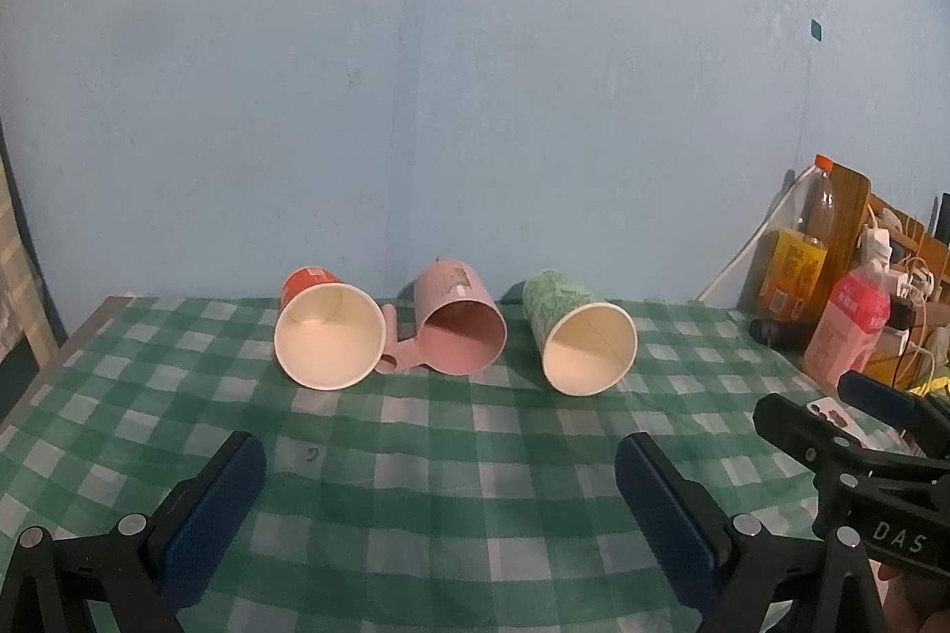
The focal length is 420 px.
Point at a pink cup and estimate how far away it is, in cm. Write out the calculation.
Pixel: (461, 326)
Edge pixels: (440, 372), (444, 261)
Size in pixels = sqrt((444 - 440)**2 + (372 - 261)**2) = 111 px
True size ~ 10.5 cm
Distance from the camera = focal length * true size / size in pixels = 420 * 10.5 / 111 = 39.7 cm
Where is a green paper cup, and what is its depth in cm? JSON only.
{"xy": [584, 335], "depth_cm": 37.4}
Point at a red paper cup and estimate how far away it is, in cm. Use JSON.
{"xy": [328, 339], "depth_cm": 35.9}
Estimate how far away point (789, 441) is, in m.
0.113
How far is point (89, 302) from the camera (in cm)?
42.1
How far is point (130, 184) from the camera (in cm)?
36.6
